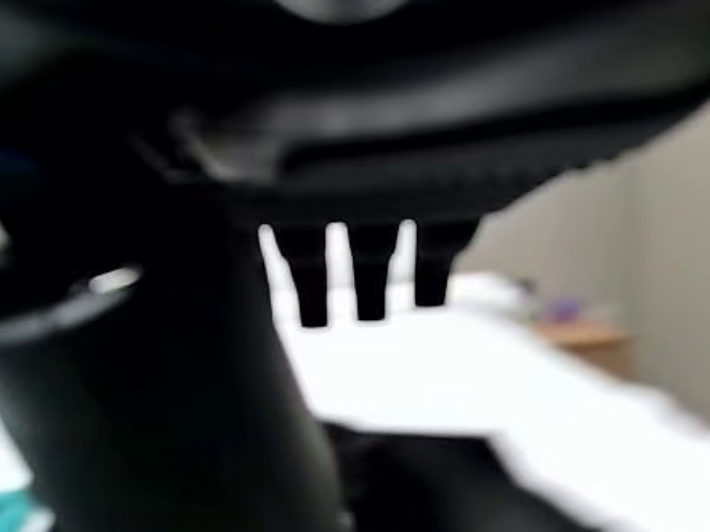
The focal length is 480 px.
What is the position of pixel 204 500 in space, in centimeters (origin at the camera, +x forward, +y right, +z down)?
(7.9, -2.5, 3.9)

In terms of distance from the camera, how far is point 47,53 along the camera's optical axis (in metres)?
0.050

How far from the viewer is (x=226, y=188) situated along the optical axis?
7.0 centimetres

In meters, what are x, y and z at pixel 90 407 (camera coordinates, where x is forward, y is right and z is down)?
(0.070, -0.038, 0.021)

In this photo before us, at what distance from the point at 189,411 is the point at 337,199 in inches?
1.59

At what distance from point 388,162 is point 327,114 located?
0.011 meters

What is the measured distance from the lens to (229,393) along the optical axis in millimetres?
78

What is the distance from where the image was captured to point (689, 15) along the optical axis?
0.051 m

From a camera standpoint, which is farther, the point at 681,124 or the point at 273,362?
the point at 273,362

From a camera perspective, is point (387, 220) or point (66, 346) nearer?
point (66, 346)

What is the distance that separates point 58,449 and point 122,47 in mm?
58

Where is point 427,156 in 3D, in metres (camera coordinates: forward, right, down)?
(0.065, 0.010, -0.014)

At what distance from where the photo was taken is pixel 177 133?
0.060 metres

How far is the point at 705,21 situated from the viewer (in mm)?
51

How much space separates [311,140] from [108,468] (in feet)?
0.190

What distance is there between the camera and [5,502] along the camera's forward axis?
200mm

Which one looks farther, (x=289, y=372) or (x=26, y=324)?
(x=289, y=372)

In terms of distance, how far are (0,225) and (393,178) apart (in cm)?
5.4

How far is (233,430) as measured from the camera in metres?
0.079

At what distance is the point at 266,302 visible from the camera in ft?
0.278
